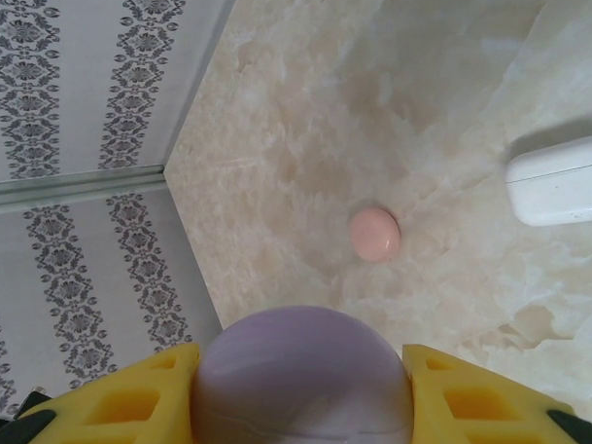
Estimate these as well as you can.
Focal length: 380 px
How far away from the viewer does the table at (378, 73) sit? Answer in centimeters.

30.8 cm.

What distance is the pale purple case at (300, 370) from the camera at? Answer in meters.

0.072 m.

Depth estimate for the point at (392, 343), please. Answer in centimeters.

35.8 cm.

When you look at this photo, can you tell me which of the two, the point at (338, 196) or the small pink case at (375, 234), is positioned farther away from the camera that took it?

The point at (338, 196).

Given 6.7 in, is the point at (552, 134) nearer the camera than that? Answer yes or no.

No.

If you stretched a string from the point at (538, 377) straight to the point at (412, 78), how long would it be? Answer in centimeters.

22.9 cm.

